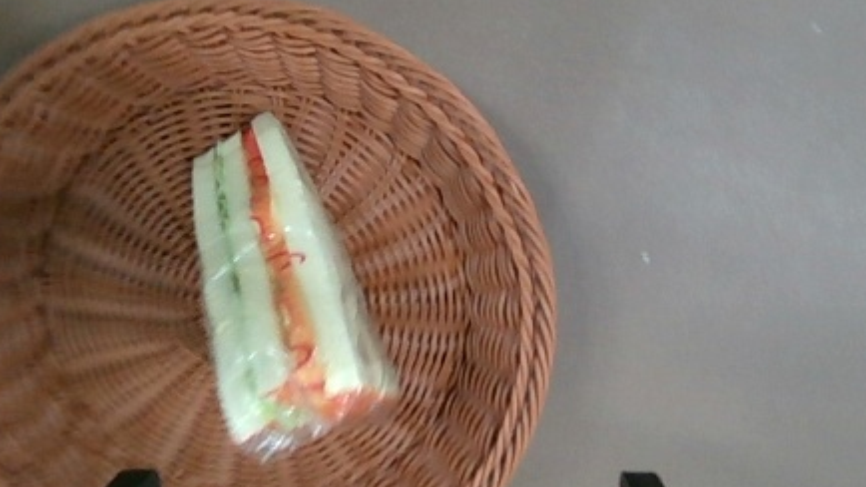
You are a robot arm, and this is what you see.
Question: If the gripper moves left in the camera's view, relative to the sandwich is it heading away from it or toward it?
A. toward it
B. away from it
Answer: A.

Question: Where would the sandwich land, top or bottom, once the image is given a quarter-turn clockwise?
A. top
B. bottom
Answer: A.

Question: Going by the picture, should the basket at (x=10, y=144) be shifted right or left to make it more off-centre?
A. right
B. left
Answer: B.

